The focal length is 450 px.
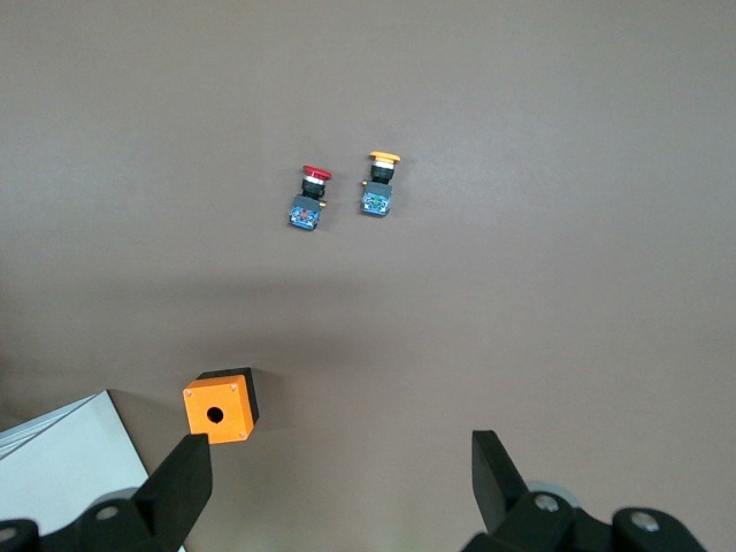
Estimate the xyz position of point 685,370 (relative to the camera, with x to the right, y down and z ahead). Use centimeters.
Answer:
(44.2, 13.0, 61.8)

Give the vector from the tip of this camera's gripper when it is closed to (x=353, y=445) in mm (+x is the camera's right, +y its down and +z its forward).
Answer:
(-14, 182, 477)

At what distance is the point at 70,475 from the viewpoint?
20.22 inches

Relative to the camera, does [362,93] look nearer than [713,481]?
Yes

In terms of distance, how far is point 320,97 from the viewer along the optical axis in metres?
0.568

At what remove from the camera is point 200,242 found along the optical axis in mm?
599

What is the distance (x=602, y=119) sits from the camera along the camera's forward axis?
56.9 centimetres

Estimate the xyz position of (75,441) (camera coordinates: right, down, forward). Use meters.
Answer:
(-0.360, 0.199, 0.537)

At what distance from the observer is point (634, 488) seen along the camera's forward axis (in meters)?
0.645

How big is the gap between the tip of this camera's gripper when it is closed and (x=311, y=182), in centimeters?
43.8

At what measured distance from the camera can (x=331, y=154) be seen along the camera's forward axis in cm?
57.9

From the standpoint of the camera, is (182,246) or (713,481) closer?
(182,246)

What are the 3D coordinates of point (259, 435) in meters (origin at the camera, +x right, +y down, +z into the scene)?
(-0.161, 0.227, 0.640)

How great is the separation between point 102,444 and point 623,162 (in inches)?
30.57

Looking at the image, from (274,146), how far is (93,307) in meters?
0.337

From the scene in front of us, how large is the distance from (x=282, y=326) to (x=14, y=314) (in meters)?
0.375

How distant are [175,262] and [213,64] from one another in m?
0.262

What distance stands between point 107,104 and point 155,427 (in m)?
0.448

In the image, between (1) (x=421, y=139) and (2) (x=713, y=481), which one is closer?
(1) (x=421, y=139)

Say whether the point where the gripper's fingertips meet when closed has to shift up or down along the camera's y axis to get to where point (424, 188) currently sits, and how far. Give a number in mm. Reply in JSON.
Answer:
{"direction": "up", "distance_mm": 178}

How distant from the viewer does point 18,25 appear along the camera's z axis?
1.832 ft

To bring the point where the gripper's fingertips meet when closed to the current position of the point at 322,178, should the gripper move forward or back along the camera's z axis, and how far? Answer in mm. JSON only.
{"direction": "forward", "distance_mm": 395}

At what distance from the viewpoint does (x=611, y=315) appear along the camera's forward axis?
0.607m

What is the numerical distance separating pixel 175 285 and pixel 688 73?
2.377 ft

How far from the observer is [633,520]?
0.315ft
